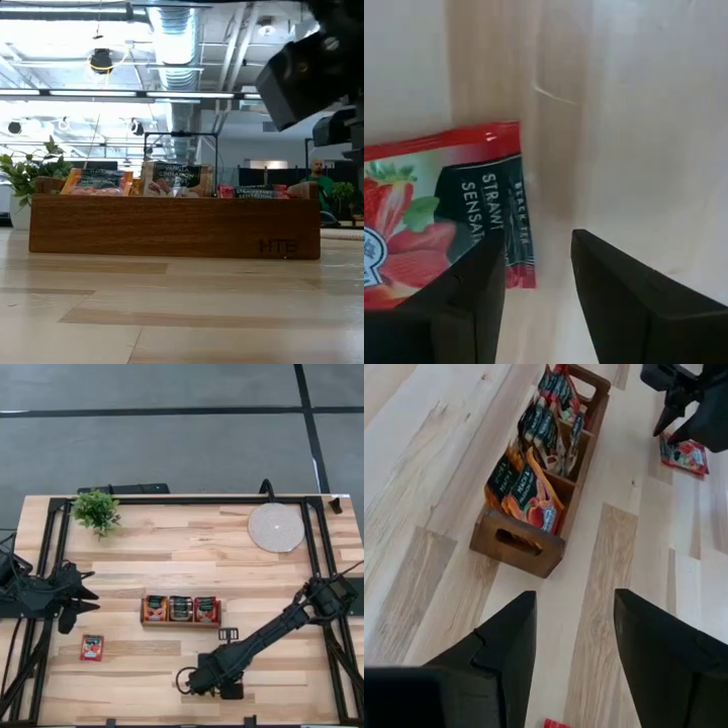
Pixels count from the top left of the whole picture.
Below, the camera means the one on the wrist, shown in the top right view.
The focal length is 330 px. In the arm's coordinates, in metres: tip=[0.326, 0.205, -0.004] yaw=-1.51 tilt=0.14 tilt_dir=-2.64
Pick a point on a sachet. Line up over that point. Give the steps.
Sachet: pixel (411, 238)
Spot straight below the gripper: (536, 227)
Error right in the image ≈ -0.042 m
Error up in the image ≈ 0.002 m
Image right, in the arm's axes = (cos(yaw), sin(yaw)) = (cos(-1.51), sin(-1.51)) = (0.061, -0.998)
Image up, in the arm's axes = (-sin(yaw), cos(yaw)) = (0.998, 0.061)
Move = error right · image right + error up · image up = -0.042 · (0.061, -0.998) + 0.002 · (0.998, 0.061) = (-0.001, 0.042) m
New position = tip + move = (0.326, 0.205) + (-0.001, 0.042) = (0.325, 0.247) m
Length of the move = √((-0.001)² + 0.042²) = 0.042 m
Lined up to begin with (within 0.02 m)? 0.042 ≥ 0.02, so no
